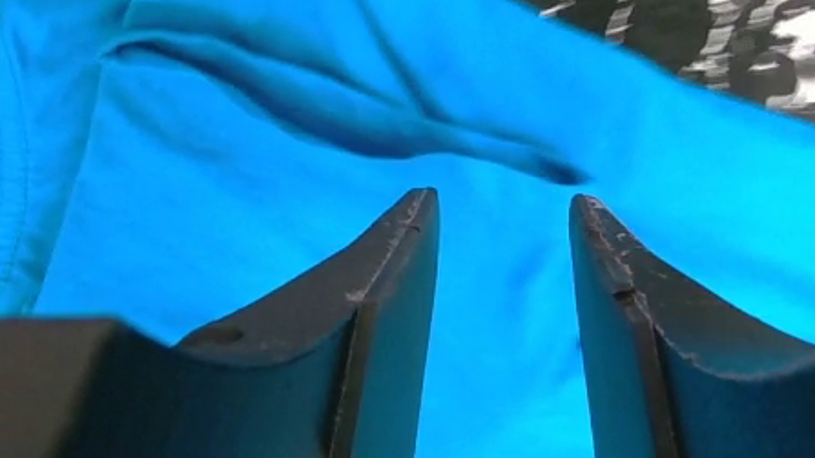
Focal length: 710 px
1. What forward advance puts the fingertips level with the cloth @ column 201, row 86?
Roughly 0.072 meters.
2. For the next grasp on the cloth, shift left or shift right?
Left.
